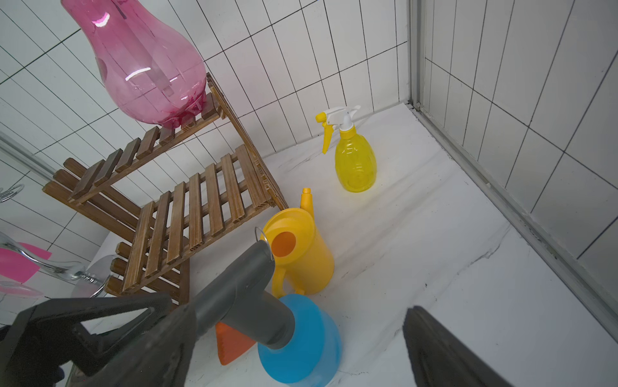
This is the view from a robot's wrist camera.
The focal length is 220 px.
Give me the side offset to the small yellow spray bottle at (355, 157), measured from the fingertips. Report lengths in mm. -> 106 right
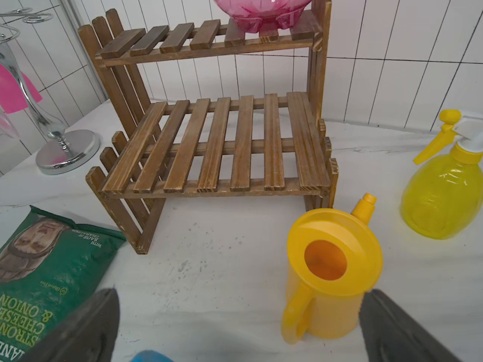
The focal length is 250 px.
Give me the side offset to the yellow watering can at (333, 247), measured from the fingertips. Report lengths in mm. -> 99 right
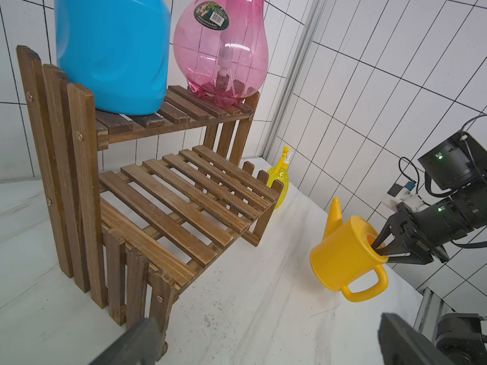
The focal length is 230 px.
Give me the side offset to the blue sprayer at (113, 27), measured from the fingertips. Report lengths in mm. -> 121 left
